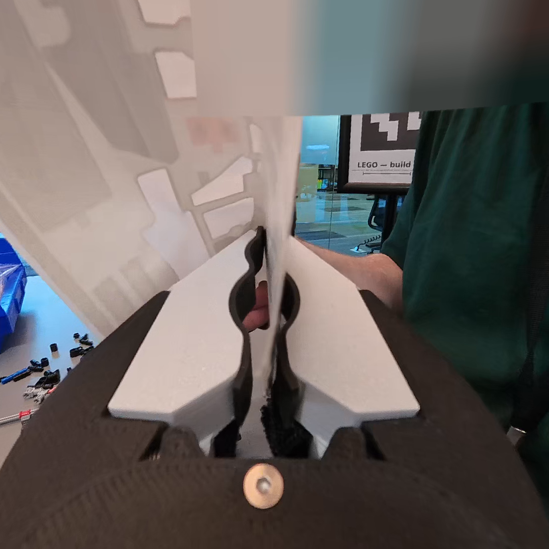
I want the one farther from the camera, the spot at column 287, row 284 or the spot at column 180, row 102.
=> the spot at column 180, row 102
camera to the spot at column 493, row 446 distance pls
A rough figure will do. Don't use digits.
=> six centimetres
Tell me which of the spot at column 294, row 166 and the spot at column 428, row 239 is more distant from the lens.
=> the spot at column 428, row 239
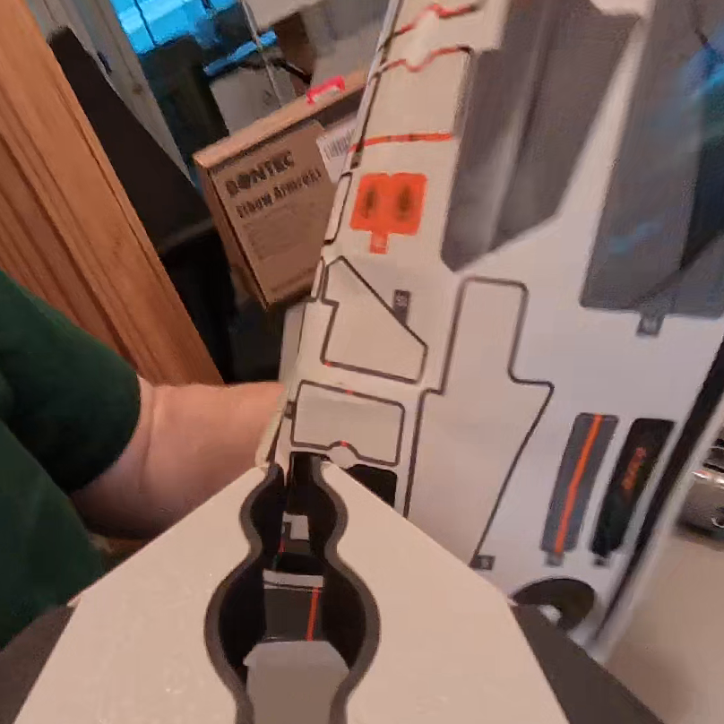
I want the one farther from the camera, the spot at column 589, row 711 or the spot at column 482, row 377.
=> the spot at column 482, row 377
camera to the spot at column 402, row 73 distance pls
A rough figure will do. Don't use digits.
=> fifteen centimetres
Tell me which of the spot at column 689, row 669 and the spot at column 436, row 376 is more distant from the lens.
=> the spot at column 689, row 669
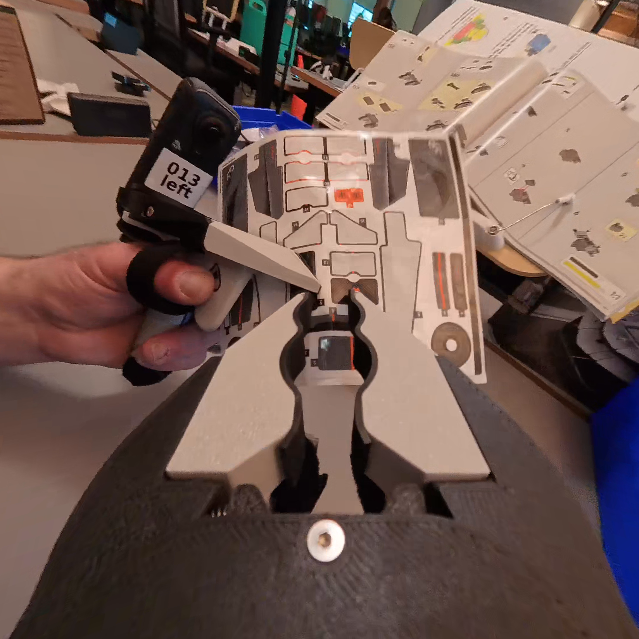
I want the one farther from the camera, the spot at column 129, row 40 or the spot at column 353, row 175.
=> the spot at column 129, row 40
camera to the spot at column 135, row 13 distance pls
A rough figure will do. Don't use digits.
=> three hundred fourteen centimetres
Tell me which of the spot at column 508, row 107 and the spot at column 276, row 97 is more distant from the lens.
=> the spot at column 276, row 97
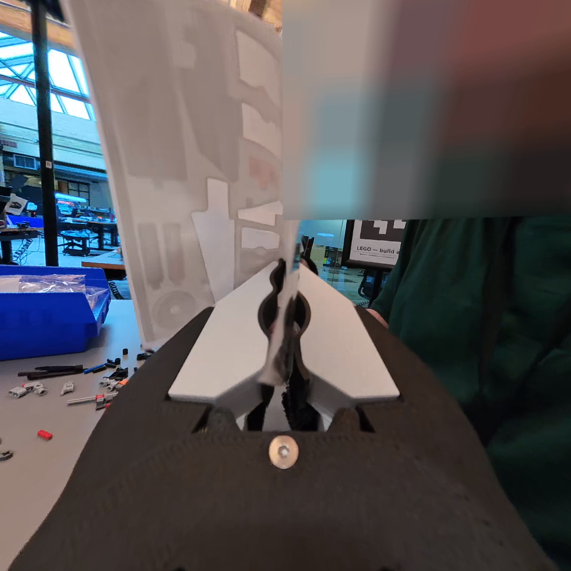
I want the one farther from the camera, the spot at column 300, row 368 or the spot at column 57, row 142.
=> the spot at column 57, row 142
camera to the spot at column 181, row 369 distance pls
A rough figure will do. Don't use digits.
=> seven centimetres
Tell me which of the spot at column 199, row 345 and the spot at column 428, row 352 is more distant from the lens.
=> the spot at column 428, row 352
